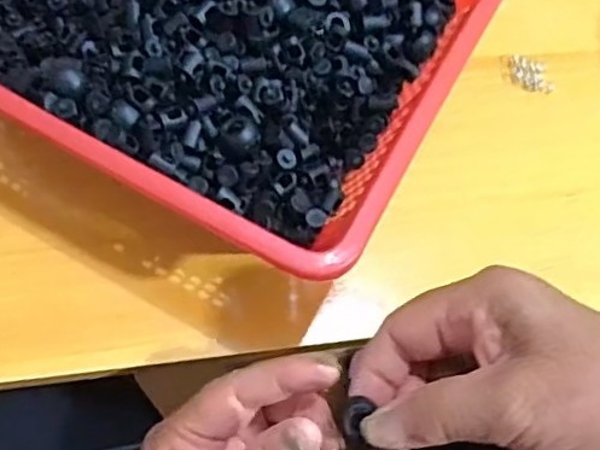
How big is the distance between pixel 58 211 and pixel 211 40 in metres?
0.121

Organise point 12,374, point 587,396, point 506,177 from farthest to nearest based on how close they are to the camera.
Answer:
point 506,177 → point 12,374 → point 587,396

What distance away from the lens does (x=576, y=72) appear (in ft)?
1.461

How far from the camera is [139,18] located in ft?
1.104

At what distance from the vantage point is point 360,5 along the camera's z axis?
374 millimetres

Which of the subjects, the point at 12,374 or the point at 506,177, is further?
the point at 506,177

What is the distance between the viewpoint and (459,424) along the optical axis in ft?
0.841

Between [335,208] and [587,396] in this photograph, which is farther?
[335,208]

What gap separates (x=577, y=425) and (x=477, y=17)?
0.198 meters

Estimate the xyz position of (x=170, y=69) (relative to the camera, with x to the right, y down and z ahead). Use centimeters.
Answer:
(-6.0, -7.2, 31.8)

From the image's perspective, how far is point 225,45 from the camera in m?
0.333

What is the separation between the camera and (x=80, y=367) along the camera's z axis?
1.080 feet

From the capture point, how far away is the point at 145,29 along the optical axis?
33.3cm

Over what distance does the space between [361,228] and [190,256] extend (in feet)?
0.343

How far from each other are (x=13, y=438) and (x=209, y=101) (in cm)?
18.4

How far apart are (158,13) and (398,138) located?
5.11 inches

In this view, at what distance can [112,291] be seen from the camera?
1.134ft

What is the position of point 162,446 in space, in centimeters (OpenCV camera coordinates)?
(-5.9, 9.4, 29.4)

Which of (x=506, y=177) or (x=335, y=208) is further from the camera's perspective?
(x=506, y=177)

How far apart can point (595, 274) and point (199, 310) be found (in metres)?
0.222

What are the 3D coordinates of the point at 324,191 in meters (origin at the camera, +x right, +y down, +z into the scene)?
(0.010, -0.016, 0.333)

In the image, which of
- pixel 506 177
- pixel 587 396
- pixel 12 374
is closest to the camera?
pixel 587 396

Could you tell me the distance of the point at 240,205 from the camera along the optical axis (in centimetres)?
31.6
